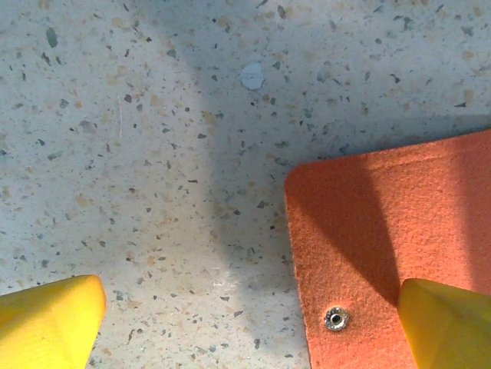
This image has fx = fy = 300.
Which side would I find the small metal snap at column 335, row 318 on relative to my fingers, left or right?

right

